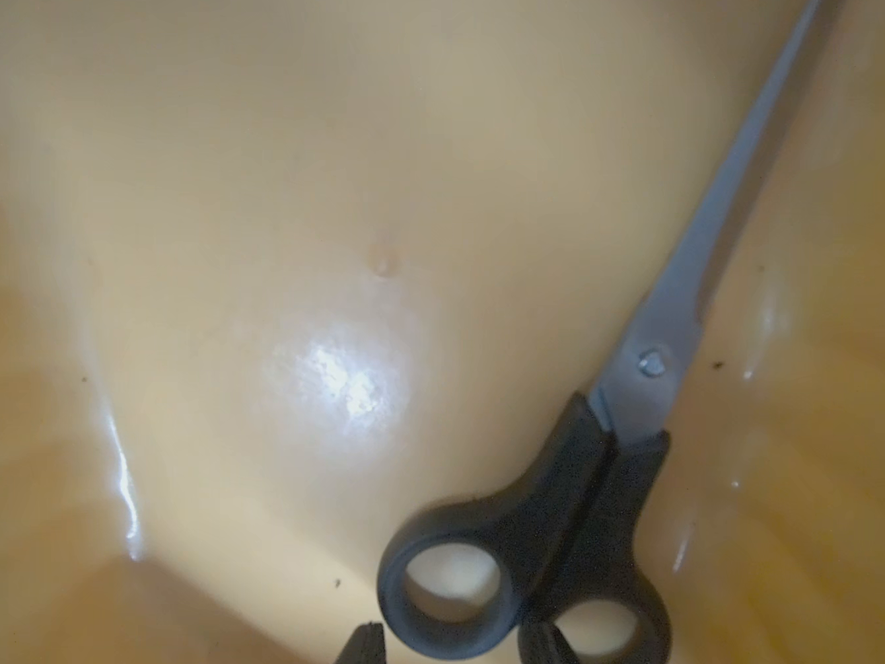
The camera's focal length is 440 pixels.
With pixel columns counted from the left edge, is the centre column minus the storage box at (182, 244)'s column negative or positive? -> Positive
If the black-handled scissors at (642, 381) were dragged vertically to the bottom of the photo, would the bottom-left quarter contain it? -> No
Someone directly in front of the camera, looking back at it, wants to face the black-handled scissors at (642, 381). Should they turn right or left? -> Left
